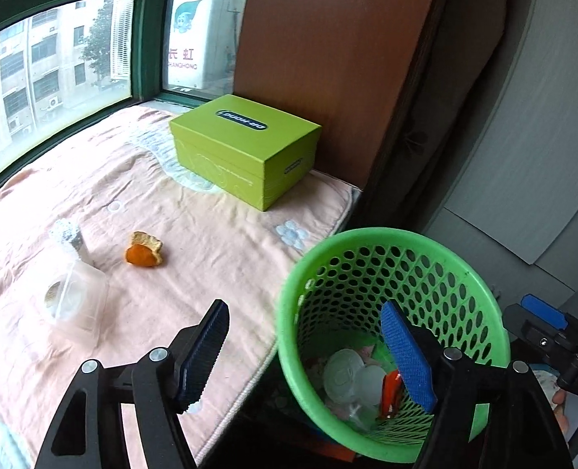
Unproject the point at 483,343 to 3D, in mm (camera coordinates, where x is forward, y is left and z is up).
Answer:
(231, -239, -136)

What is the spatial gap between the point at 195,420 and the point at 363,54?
487 mm

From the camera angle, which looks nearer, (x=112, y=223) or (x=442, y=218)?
(x=112, y=223)

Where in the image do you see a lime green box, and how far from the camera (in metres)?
(245, 149), 0.315 metres

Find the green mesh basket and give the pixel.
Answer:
(388,241)

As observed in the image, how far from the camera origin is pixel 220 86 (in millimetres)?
952

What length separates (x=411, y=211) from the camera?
77.3cm

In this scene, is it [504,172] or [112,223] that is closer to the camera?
[112,223]

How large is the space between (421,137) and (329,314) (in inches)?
21.38

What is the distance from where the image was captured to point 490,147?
1.450ft

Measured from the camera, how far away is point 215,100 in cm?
41.6

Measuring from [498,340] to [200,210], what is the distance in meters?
0.428

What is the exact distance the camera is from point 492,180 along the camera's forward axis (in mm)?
481

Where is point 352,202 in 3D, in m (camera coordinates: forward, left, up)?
(0.420, -0.106, 0.053)

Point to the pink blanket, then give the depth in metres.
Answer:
(203, 245), 0.311 metres

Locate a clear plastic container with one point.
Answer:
(73, 300)

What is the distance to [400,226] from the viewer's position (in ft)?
2.708

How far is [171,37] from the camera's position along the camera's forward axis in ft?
1.950

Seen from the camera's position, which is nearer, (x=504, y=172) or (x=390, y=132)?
(x=390, y=132)

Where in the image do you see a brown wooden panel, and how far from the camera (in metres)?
(325, 57), 0.330 metres

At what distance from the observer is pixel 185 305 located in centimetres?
25.2

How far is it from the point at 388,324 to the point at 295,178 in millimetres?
329

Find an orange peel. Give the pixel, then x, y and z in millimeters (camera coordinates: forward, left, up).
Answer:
[143,250], at (265, 168, -18)
